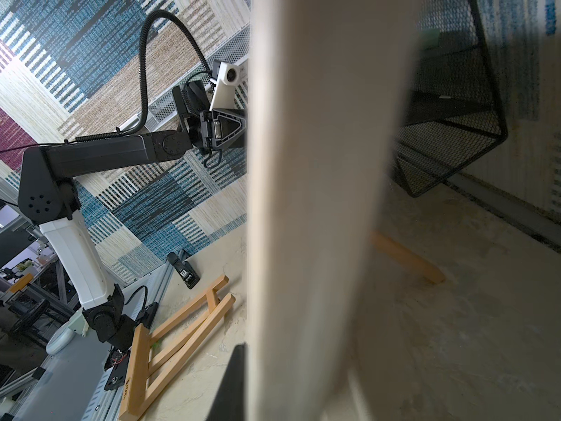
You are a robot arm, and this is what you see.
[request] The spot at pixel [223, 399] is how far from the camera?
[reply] 6.1 cm.
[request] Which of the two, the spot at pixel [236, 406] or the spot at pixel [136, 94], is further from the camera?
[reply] The spot at pixel [136, 94].
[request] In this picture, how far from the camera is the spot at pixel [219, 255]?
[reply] 65.7 cm.
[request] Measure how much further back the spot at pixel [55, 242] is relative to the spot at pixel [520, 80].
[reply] 15.3 cm.
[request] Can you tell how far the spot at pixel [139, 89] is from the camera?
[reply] 58.8 cm.
